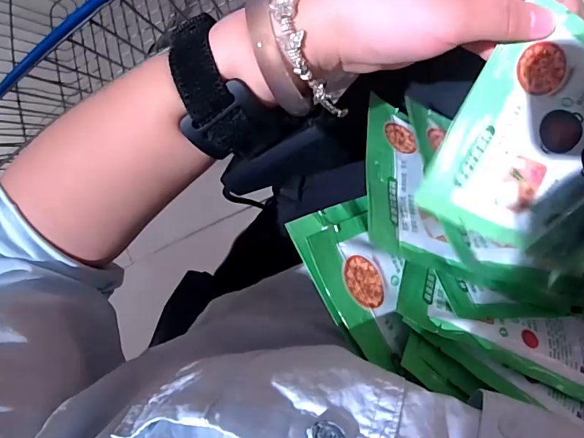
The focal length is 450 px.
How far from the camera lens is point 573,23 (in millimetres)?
149

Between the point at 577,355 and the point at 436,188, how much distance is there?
0.128 m

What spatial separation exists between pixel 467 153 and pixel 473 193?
2.0 cm

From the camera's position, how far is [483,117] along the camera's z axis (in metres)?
0.185

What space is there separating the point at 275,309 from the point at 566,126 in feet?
0.660

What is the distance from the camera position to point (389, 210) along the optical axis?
8.47 inches

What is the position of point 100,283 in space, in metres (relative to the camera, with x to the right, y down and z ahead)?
(-0.110, 0.033, 0.234)

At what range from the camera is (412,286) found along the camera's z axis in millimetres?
207

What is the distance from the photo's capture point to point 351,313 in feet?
0.646

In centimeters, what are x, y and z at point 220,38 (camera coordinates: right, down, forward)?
(-3.3, -7.7, 17.9)

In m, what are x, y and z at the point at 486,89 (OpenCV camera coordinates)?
(0.084, -0.060, 0.180)

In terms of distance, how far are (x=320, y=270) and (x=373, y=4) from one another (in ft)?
0.376

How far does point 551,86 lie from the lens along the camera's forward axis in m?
0.168

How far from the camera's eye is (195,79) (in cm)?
18.0

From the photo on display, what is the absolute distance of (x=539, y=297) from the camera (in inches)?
8.94

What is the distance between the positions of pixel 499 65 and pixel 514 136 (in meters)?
0.034

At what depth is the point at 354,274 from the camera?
207 millimetres
